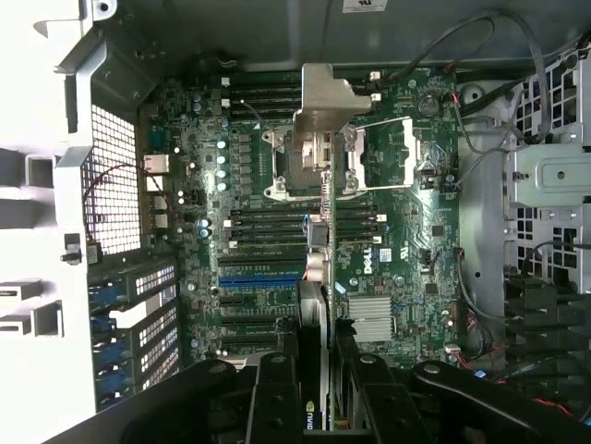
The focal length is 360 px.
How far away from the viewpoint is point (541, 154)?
0.280m

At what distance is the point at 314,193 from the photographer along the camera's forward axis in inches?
14.29

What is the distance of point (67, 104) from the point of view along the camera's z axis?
23.2 cm

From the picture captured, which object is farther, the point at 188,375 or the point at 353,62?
the point at 353,62

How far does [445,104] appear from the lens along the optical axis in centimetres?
35.7

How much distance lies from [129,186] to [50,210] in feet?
0.452

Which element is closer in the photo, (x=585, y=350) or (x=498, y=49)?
(x=585, y=350)

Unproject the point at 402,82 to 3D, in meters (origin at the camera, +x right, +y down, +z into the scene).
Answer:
(0.106, -0.142, 0.358)

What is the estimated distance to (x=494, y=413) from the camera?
0.082 meters

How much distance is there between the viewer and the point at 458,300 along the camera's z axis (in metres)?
0.363

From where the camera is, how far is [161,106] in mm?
358

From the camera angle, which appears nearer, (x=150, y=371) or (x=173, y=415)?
(x=173, y=415)

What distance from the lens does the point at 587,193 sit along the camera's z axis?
0.928 ft

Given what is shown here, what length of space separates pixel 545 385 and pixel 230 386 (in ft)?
1.010

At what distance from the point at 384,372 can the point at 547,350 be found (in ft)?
0.873

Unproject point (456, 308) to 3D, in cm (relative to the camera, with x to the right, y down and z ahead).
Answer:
(16.3, 8.2, 36.4)

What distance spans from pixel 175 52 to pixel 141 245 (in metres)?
0.173

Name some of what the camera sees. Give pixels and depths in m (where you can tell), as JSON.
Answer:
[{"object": "pale metal bracket", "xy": [324, 107]}, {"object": "gpu", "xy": [319, 277], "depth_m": 0.153}, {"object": "CPU socket", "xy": [301, 174]}, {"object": "motherboard", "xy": [406, 268], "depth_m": 0.364}]
